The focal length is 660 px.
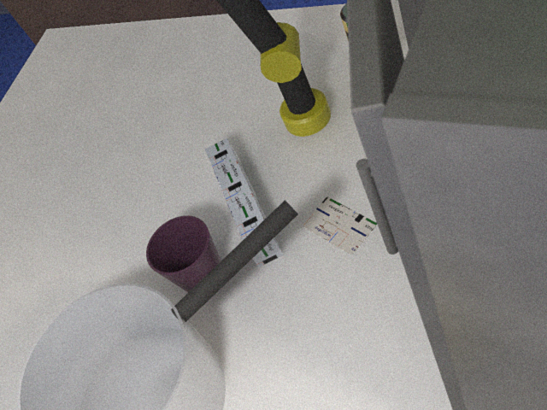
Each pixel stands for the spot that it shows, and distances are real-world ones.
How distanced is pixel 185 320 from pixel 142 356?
14.5cm

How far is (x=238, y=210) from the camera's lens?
0.850 metres

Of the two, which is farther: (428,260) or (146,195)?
(146,195)

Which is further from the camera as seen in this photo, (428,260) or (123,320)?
(123,320)

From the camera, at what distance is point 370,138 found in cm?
28.2

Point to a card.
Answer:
[339,225]

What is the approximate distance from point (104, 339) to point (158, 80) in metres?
0.500

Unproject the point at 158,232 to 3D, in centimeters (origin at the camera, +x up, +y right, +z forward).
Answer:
(-3.5, -14.6, 83.2)

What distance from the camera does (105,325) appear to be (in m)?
0.808

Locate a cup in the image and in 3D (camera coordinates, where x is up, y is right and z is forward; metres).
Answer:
[182,251], at (-0.061, -0.120, 0.866)

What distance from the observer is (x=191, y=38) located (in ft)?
3.872

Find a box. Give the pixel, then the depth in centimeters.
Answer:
(240, 196), 86.2 centimeters

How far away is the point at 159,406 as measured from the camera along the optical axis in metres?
0.775

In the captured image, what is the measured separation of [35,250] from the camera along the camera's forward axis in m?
0.999

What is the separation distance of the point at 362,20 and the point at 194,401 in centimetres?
50.0

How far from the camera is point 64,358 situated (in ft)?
2.574

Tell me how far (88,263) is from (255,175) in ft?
0.896

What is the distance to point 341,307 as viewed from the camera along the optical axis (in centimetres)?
77.7

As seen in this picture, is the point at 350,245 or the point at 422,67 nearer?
the point at 422,67

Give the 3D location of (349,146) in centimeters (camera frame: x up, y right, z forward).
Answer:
(8.2, 10.6, 91.5)
